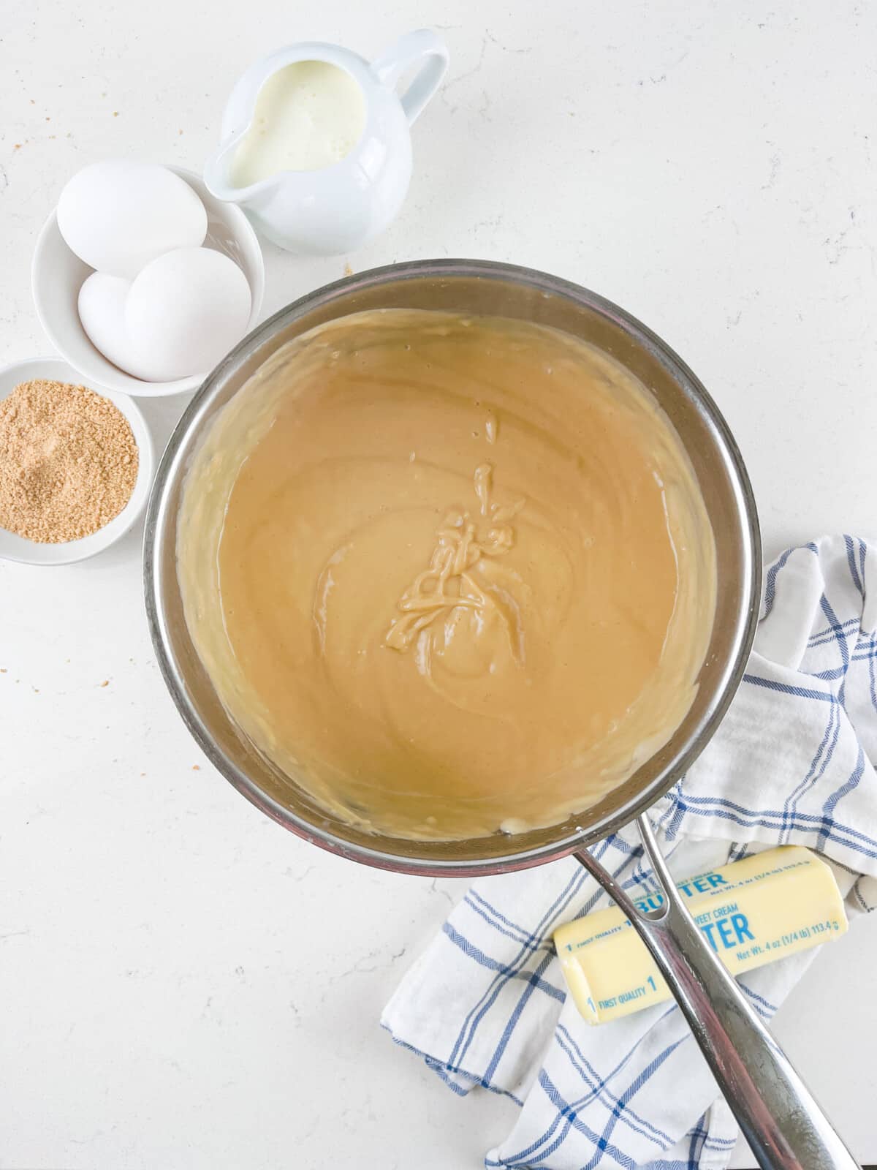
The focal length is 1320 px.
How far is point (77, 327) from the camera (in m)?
0.542
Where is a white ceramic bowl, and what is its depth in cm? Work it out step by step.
Pixel: (73, 272)
Edge pixels: (47, 330), (257, 239)
Size in the image = √((257 − 47)² + (330 − 239)²) = 229 px
Actual size ≈ 9.3 cm
Depth = focal length × actual size / size in the image = 1320 × 9.3 / 229 = 53.6 cm
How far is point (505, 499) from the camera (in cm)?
48.8
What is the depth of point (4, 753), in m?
0.566
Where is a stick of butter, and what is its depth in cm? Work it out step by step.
Pixel: (725, 920)
Edge pixels: (564, 976), (835, 882)
Size in the image = √((835 − 564)² + (976 − 882)²) = 287 px
Actual size ≈ 11.8 cm
Depth = focal length × actual size / size in the image = 1320 × 11.8 / 287 = 54.3 cm
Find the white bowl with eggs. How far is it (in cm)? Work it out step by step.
Pixel: (107, 309)
Edge pixels: (48, 337), (256, 239)
Size in the image = √((256 − 48)² + (337 − 239)²) = 230 px
Actual size ≈ 9.3 cm
Depth = focal length × actual size / size in the image = 1320 × 9.3 / 230 = 53.4 cm
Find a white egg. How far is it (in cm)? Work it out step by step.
Pixel: (128, 216)
Edge pixels: (58, 216), (206, 213)
Size in the image = √((206 − 58)² + (216 − 213)²) = 148 px
Actual size ≈ 5.8 cm
Depth = focal length × actual size / size in the image = 1320 × 5.8 / 148 = 51.7 cm
